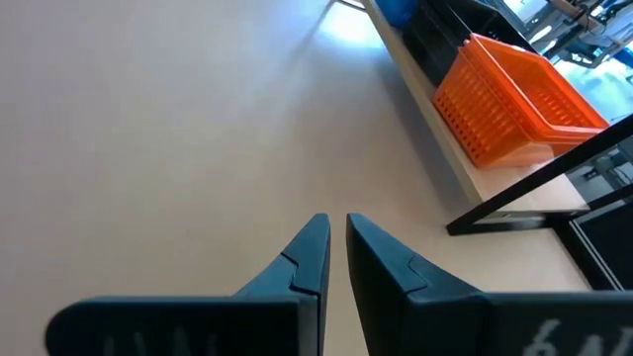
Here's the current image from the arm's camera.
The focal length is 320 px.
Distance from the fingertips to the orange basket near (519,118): 215 mm.
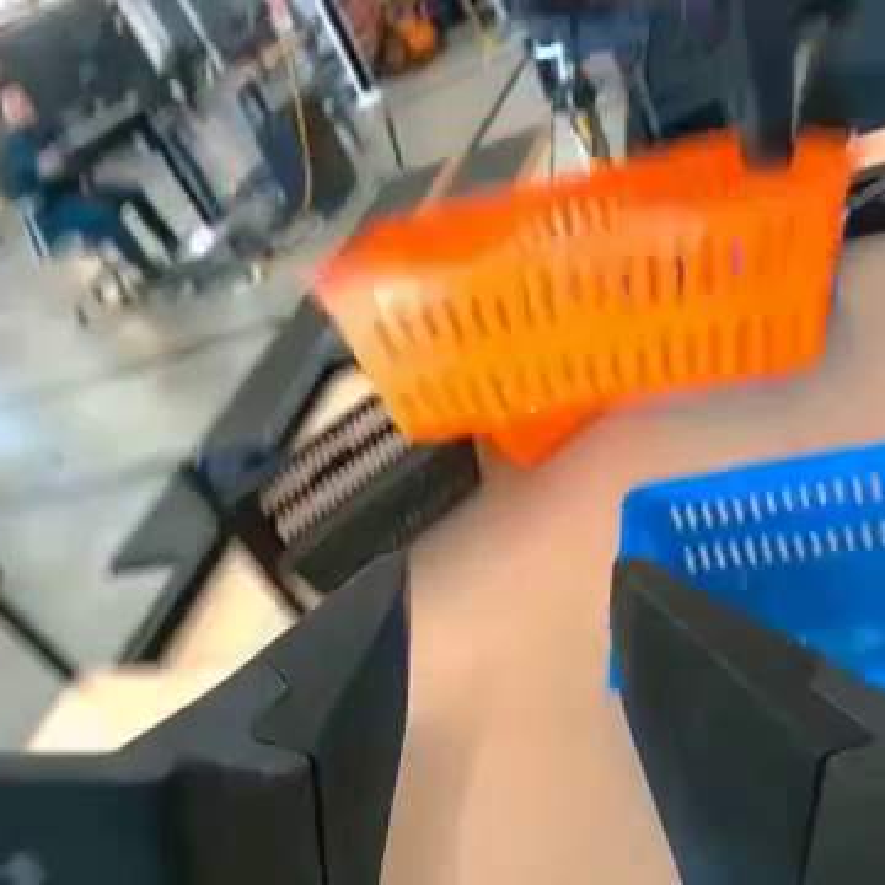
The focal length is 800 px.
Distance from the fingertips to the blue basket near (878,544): 305 mm.
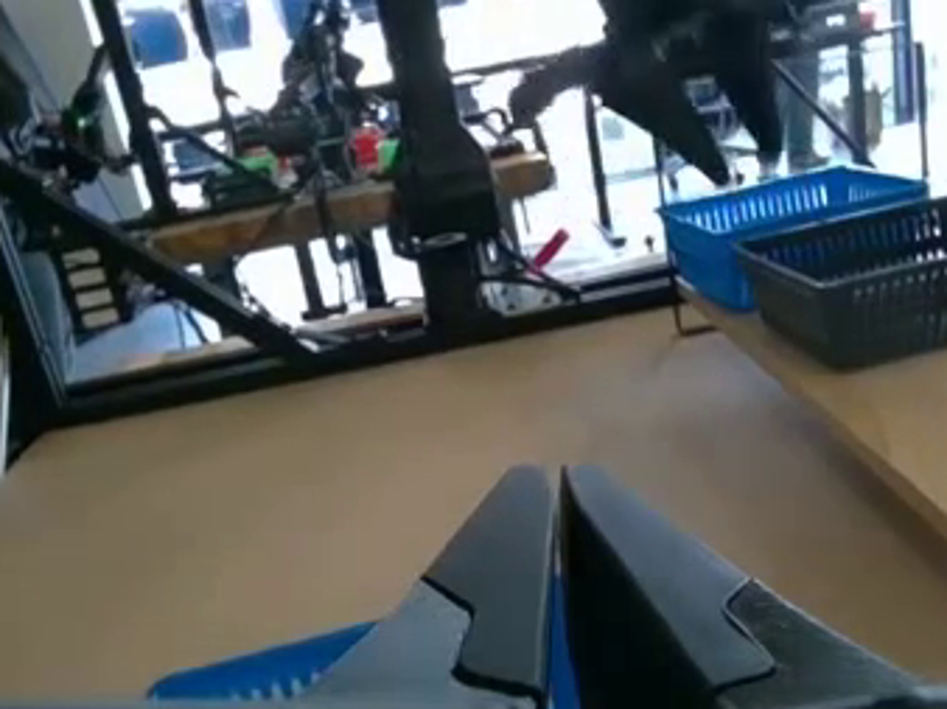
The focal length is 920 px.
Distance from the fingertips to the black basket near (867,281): 377 mm.
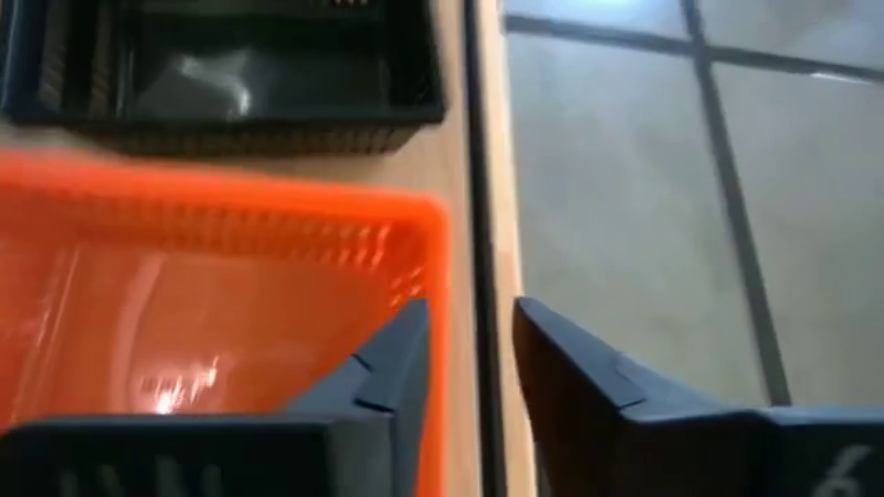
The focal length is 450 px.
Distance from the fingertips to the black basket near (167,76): 273 mm.
